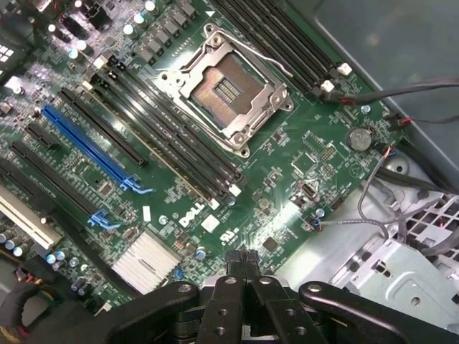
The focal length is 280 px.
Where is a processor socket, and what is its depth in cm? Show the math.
Position in the image: (225, 89)
Edges: (192, 56), (264, 122)
Size in pixels = √((264 − 192)² + (122 − 56)²) = 98 px
Physical size ≈ 8.2 cm
Depth = focal length × physical size / size in pixels = 280 × 8.2 / 98 = 23.4 cm
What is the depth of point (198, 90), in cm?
24.1
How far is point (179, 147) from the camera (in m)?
0.246
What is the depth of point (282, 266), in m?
0.276
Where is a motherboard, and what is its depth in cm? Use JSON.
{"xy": [173, 139], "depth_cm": 24.5}
